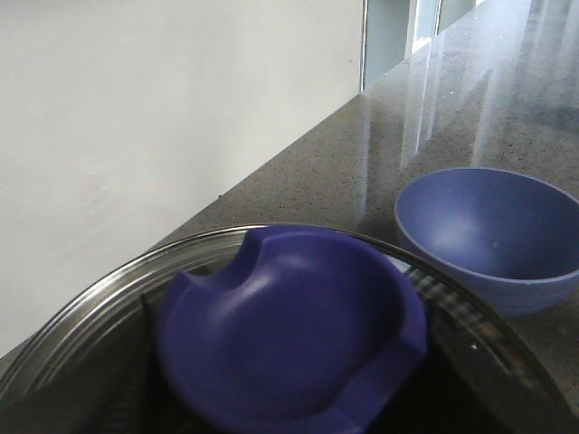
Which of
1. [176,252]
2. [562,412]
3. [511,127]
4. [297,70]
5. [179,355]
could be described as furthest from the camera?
[511,127]

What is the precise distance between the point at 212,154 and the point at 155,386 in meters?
0.398

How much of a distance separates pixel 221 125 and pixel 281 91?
0.118m

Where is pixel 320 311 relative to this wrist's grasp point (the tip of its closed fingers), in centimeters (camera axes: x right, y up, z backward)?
(0.8, 0.4, 0.0)

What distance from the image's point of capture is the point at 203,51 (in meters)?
0.433

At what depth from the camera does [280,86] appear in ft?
1.847

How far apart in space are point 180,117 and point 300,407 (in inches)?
14.68

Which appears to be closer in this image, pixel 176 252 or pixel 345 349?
pixel 345 349

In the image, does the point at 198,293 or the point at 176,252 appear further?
the point at 176,252

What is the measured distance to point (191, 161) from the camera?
0.465 m

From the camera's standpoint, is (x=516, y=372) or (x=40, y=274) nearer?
(x=516, y=372)

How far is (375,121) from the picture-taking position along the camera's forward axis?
0.669 meters

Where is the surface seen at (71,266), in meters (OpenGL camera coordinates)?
(-0.184, -0.056, -0.377)

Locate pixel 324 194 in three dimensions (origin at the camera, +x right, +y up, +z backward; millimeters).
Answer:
(40, 5, -515)

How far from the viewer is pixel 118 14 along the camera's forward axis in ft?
1.135

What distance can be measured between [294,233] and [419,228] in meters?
0.306

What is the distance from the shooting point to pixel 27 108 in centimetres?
30.9

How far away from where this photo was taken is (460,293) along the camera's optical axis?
177mm

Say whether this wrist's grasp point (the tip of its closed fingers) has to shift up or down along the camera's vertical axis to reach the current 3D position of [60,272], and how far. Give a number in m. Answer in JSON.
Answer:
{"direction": "down", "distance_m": 0.028}

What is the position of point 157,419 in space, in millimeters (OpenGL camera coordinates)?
(-31, -52, -107)

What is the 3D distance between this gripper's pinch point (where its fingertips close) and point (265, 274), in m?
0.015

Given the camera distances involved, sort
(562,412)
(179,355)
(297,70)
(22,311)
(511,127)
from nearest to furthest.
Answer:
(562,412)
(179,355)
(22,311)
(297,70)
(511,127)

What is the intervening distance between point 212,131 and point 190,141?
1.31 inches

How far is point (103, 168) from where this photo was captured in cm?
37.5

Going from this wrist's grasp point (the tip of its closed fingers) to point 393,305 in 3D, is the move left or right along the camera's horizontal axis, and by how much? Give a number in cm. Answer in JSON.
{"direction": "right", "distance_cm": 2.6}

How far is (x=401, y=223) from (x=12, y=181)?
0.288m

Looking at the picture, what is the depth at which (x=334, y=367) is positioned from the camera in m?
0.106
